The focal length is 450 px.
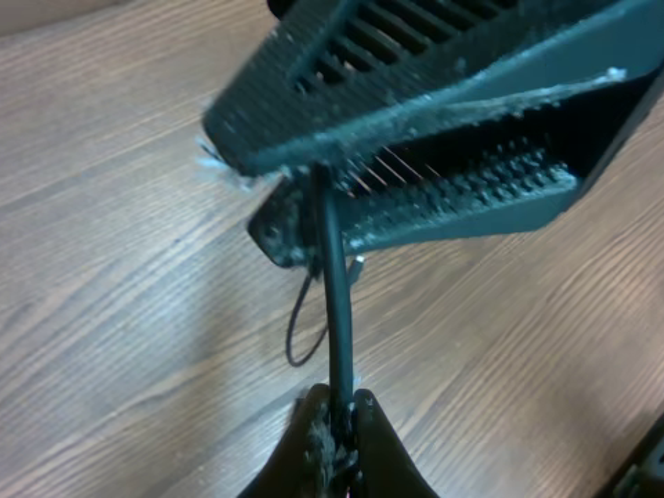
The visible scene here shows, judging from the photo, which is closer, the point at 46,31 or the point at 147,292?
the point at 147,292

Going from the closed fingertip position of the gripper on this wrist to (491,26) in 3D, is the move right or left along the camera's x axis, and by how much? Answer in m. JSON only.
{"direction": "right", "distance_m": 0.021}

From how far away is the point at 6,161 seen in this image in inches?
16.69

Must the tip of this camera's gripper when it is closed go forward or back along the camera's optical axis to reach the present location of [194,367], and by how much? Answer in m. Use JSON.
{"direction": "forward", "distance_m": 0.323}

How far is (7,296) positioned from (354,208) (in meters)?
0.412

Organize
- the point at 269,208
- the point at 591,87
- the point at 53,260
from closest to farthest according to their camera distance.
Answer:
the point at 591,87 < the point at 269,208 < the point at 53,260

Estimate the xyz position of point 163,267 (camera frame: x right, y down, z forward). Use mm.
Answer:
(-160, 18, 435)

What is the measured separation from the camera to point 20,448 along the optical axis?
1.207ft

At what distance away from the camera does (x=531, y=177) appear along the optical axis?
0.106m

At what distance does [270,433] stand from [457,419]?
0.197 meters

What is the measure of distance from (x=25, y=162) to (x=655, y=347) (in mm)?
752

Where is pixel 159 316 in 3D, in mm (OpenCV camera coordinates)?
(-159, 62, 422)

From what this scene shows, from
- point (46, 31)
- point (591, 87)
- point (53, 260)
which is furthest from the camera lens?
point (46, 31)

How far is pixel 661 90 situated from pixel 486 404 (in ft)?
1.491

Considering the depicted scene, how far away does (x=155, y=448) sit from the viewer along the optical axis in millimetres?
392

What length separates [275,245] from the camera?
3.80 inches

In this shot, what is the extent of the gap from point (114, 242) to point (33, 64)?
0.202m

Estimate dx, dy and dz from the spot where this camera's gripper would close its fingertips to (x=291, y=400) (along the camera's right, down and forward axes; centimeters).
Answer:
(-4.1, 11.1, 33.6)

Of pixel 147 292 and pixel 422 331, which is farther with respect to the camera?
pixel 422 331

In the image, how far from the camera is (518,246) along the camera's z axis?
0.550 m

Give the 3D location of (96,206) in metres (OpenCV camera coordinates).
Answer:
(-0.223, -0.040, 0.434)

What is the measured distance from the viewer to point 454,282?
0.513 m

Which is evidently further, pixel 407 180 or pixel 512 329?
pixel 512 329

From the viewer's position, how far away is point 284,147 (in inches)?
2.64

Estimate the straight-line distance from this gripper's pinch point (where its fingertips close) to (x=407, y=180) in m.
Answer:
0.053

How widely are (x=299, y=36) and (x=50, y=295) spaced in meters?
0.416

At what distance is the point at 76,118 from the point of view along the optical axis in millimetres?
451
